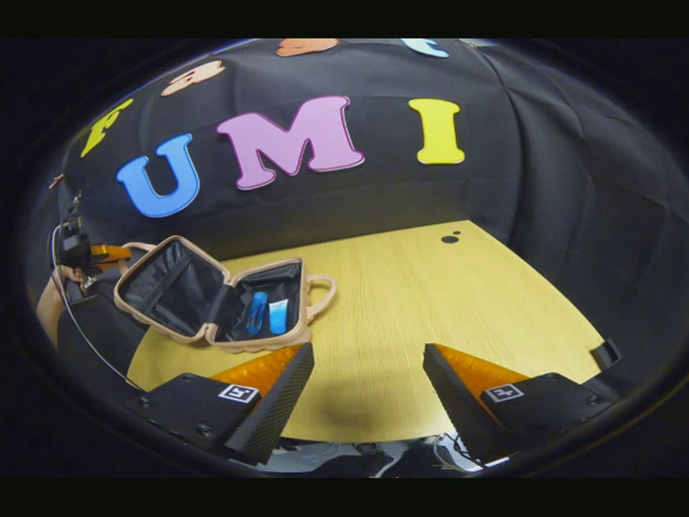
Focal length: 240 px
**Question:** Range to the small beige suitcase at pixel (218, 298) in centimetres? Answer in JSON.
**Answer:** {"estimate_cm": 51.1}

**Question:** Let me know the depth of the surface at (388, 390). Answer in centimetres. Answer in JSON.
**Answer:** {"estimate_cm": 31.2}

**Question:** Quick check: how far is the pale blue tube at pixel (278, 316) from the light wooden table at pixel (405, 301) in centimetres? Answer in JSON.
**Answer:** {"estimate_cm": 29.0}

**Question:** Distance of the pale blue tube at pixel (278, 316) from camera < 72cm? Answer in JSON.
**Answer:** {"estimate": true}

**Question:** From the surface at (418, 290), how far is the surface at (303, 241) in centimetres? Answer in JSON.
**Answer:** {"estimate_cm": 42.6}

